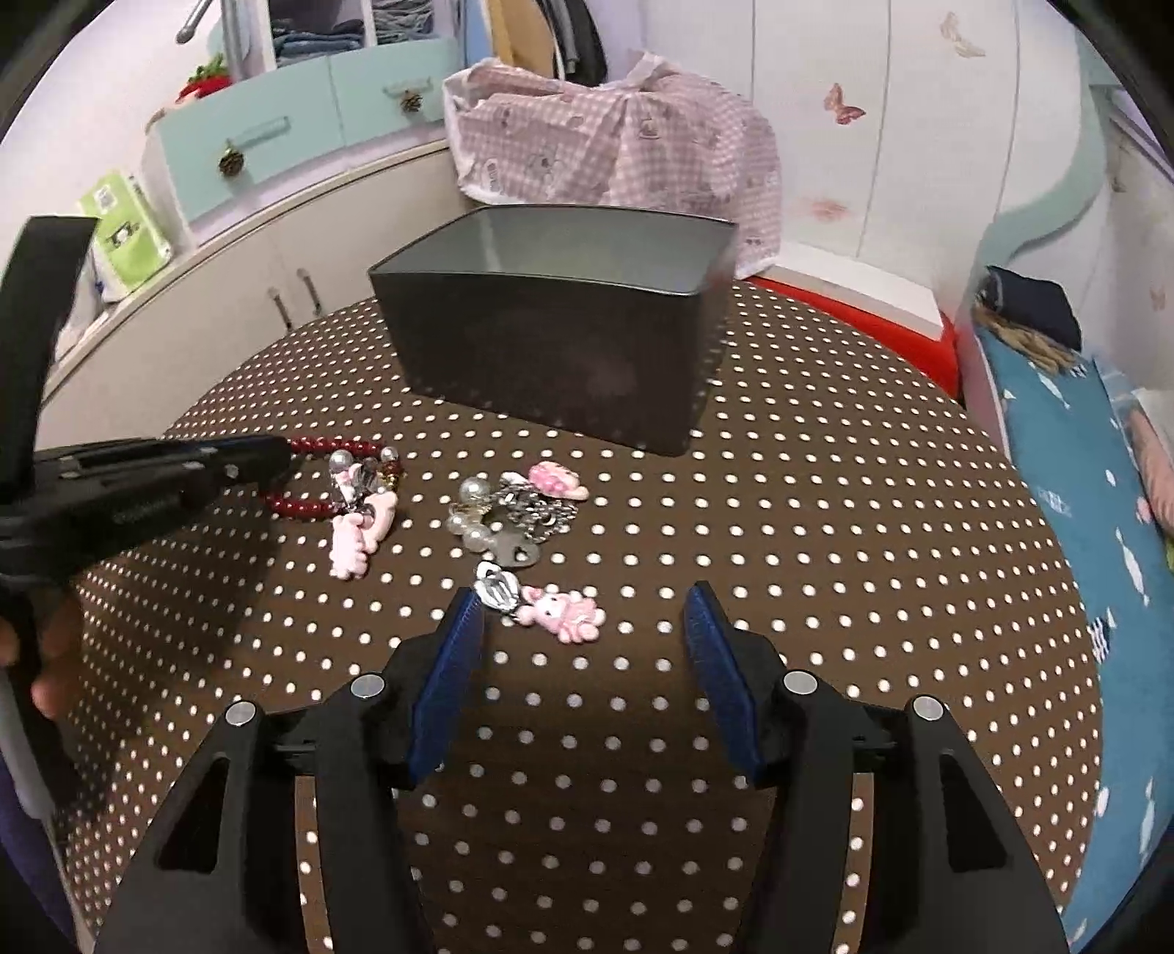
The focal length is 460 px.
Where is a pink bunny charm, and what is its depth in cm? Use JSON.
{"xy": [572, 614], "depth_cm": 13.1}
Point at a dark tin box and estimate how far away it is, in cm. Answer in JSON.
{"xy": [585, 319], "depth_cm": 14.4}
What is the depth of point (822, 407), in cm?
18.8
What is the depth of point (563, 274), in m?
0.137
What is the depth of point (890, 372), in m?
0.204
